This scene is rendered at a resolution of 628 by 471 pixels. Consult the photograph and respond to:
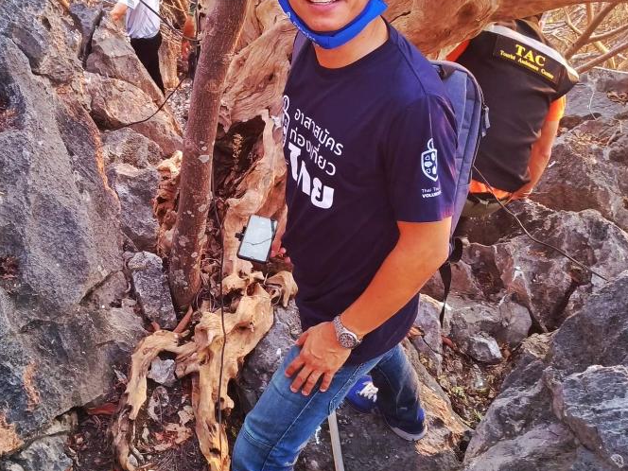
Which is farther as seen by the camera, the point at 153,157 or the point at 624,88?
the point at 624,88

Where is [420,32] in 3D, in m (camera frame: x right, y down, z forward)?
(0.57, -1.12, 3.51)

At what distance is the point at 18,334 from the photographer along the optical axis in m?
2.50

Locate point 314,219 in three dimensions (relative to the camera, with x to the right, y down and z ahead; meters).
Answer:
(-0.01, -0.05, 1.93)

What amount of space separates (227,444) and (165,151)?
2.50m

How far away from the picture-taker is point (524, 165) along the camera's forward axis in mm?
3037

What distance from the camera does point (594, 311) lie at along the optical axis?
292cm

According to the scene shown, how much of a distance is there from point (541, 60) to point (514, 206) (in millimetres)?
2161

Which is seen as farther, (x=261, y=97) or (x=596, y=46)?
(x=596, y=46)

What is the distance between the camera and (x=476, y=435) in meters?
3.03

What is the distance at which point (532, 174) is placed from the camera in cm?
321

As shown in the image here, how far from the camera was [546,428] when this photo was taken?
262 cm

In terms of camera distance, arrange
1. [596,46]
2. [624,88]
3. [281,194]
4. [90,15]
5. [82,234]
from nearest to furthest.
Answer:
[82,234]
[281,194]
[90,15]
[624,88]
[596,46]

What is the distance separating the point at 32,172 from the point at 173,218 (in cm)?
125

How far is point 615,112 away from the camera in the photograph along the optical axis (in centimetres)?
637

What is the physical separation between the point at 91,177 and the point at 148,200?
65 cm

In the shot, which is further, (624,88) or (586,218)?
(624,88)

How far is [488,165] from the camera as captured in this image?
9.79 ft

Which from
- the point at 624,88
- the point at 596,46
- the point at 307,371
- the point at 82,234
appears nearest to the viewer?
the point at 307,371

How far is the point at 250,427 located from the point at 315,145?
1.02 metres

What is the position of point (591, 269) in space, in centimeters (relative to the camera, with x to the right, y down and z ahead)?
(183, 23, 444)

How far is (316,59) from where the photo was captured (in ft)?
6.18

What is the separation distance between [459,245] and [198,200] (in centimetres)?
144
